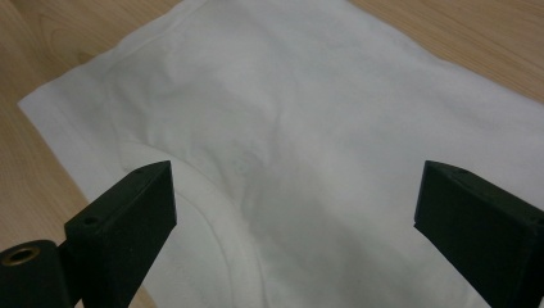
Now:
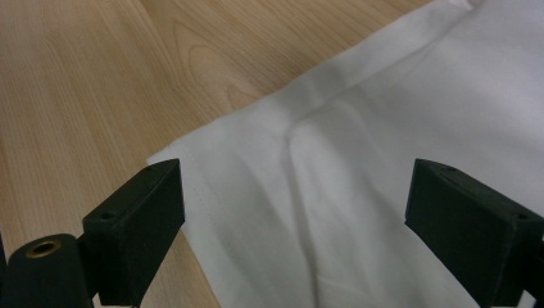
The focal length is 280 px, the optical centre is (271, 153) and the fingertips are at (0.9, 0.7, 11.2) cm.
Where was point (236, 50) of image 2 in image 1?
[87, 29]
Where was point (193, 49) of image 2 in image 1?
[54, 32]
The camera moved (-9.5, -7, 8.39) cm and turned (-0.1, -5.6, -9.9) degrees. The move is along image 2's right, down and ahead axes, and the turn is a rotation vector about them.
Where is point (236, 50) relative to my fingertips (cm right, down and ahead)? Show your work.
Match in image 1: (87, 29)
Lens distortion: small
Corrected for the turn = (87, 29) rotated by (0.1, 5.6, 9.9) degrees = (146, 9)
Shift in x = 146 - 236 = -90 px
Pixels from centre = 146 - 271 = -125 px
Depth = (focal length * move right - pixels from centre * move ahead) / shift = (280 * (-9.5) - (-125) * 8.39) / (-90) = (-2660 - (-1048.75)) / (-90) = -1611.25 / (-90) = 17.9 cm
Right of the camera = (x - centre x) * depth / focal length = (236 - 271) * 17.9 / 280 = -2.2 cm
Down from the camera = (y - centre y) * depth / focal length = (50 - 153) * 17.9 / 280 = -6.6 cm
Offset = (right, down, depth) - fingertips = (-2.2, -6.6, 17.9) - (0.9, 0.7, 11.2) = (-3.1, -7.3, 6.7) cm
Is that point where the fingertips would close? no
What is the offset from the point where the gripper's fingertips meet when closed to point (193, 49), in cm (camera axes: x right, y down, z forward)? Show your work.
Match in image 1: (54, 32)
Lens distortion: small
Corrected for the turn = (54, 32) rotated by (0.1, 5.6, 9.9) degrees = (116, 8)
Shift in x = 116 - 193 = -77 px
Pixels from centre = 116 - 271 = -155 px
Depth = (focal length * move right - pixels from centre * move ahead) / shift = (280 * (-9.5) - (-155) * 8.39) / (-77) = (-2660 - (-1300.45)) / (-77) = -1359.55 / (-77) = 17.7 cm
Right of the camera = (x - centre x) * depth / focal length = (193 - 271) * 17.7 / 280 = -4.9 cm
Down from the camera = (y - centre y) * depth / focal length = (49 - 153) * 17.7 / 280 = -6.6 cm
Offset = (right, down, depth) - fingertips = (-4.9, -6.6, 17.7) - (0.9, 0.7, 11.2) = (-5.8, -7.3, 6.5) cm
Is that point where the fingertips would close? no
